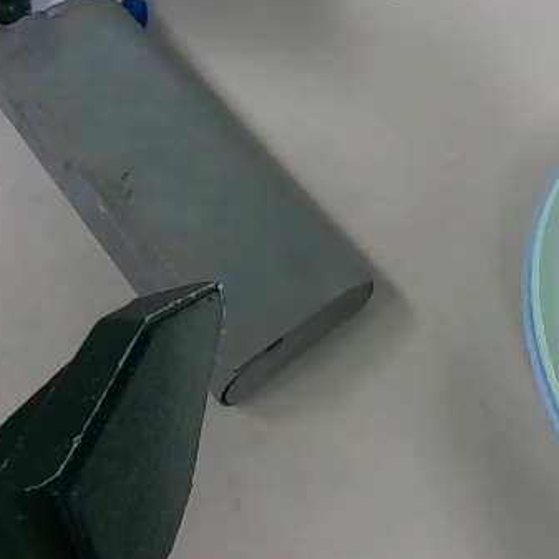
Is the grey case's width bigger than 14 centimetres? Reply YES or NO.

NO

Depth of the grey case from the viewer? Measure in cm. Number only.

21.5

